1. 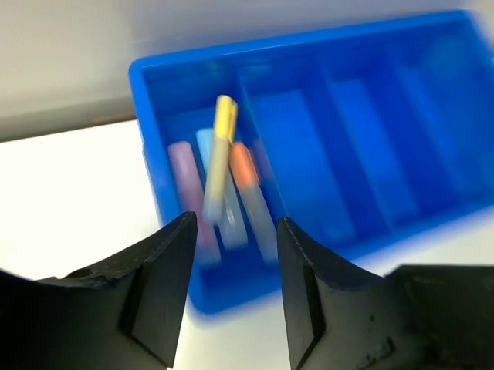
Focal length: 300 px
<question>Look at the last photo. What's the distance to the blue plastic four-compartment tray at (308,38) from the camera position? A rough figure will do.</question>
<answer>approximately 11 in</answer>
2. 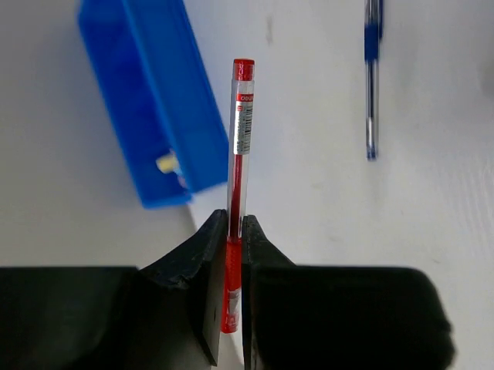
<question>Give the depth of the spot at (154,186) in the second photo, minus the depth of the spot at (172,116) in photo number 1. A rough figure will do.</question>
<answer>9 in</answer>
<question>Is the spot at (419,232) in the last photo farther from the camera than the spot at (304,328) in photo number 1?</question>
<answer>yes</answer>
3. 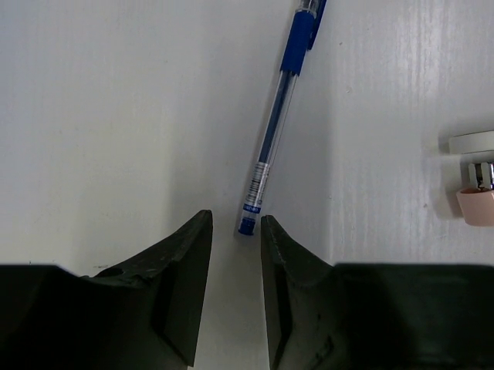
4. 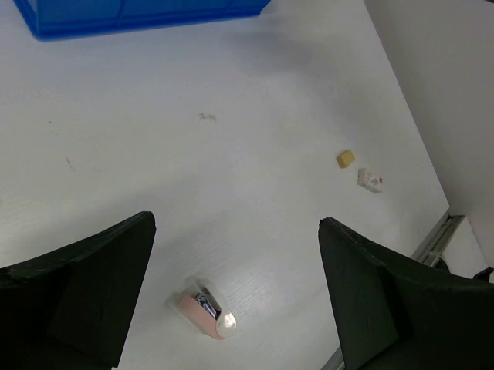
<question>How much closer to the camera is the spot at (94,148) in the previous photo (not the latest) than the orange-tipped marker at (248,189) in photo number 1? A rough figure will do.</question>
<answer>4 in</answer>
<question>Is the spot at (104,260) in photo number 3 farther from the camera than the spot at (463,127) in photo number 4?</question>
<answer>no</answer>
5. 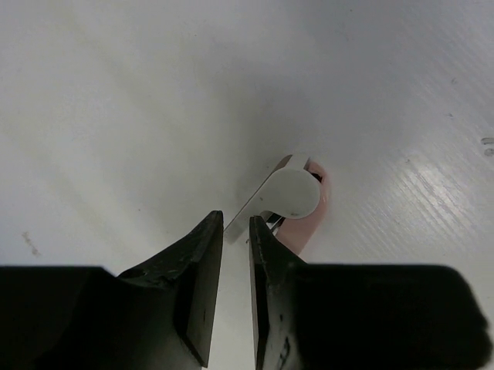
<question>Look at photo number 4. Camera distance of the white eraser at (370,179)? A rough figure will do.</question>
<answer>approximately 22 in</answer>
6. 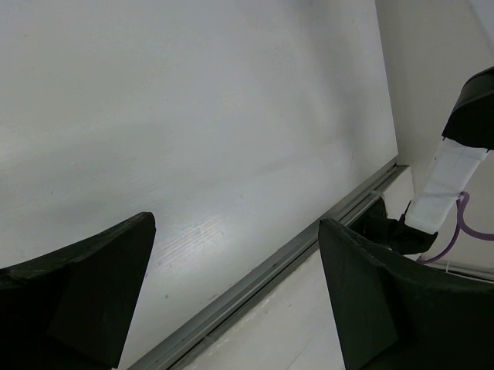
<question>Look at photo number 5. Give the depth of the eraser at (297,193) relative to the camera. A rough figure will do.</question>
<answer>approximately 6 in</answer>
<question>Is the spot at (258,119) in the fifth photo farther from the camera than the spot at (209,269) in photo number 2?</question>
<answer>yes</answer>
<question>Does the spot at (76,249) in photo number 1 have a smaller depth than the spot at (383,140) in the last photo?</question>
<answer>yes</answer>
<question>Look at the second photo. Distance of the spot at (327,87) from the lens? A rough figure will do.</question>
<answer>approximately 11 in</answer>
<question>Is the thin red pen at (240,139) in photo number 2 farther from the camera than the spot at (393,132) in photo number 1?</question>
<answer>no</answer>
